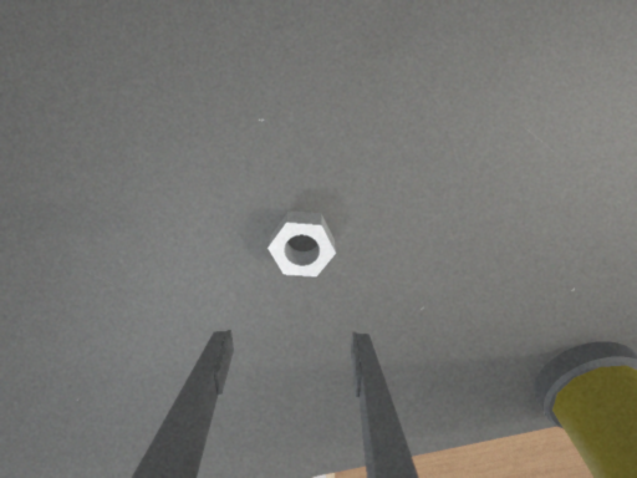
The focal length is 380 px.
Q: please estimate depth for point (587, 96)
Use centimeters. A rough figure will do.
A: 22 cm
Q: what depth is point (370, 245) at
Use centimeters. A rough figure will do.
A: 27 cm
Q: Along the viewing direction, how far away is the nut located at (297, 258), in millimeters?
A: 263 mm
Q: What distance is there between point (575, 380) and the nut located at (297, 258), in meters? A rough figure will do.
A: 0.24 m
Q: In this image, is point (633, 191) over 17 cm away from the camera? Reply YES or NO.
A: YES
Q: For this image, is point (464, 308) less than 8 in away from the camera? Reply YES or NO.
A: NO
